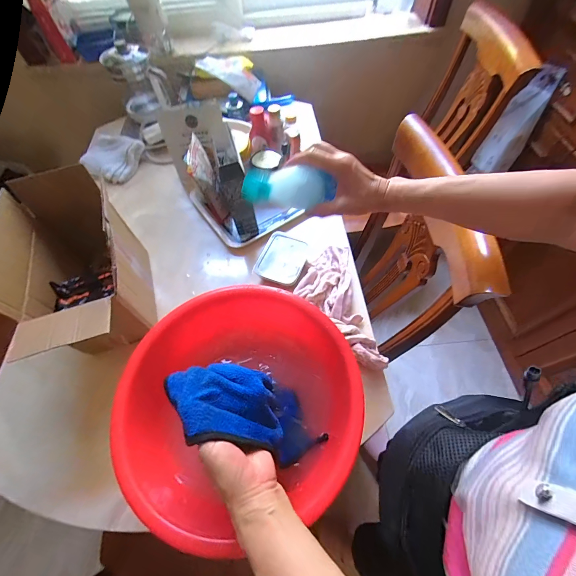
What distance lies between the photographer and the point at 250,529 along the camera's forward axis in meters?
0.278

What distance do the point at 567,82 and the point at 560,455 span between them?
4.416 ft

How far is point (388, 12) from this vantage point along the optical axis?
1.203 m

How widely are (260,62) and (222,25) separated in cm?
17.5

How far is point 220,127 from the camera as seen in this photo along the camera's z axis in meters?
0.793

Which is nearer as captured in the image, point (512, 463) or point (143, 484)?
point (512, 463)

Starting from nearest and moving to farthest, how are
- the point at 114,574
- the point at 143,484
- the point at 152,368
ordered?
the point at 143,484, the point at 152,368, the point at 114,574

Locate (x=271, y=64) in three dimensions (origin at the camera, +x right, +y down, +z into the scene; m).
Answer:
(-0.068, -0.918, 1.203)

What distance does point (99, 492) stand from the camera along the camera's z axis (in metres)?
0.517

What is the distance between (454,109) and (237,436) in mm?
1339

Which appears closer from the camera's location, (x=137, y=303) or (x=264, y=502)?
(x=264, y=502)

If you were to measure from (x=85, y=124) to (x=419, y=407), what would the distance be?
1902 millimetres

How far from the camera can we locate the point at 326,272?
28.19 inches

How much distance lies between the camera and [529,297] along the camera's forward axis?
1.177 m

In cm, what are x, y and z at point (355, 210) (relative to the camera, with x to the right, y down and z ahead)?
(10.0, -11.4, 42.8)

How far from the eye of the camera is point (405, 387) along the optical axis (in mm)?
1309

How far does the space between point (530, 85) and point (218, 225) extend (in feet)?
4.176

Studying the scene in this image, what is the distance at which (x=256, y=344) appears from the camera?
57.3 cm

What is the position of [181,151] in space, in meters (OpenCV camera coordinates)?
(-0.314, -0.403, 0.864)

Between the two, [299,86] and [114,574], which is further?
[299,86]

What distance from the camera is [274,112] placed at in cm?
81.0

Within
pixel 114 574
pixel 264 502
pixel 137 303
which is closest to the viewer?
pixel 264 502

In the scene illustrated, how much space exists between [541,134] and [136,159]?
4.678 feet
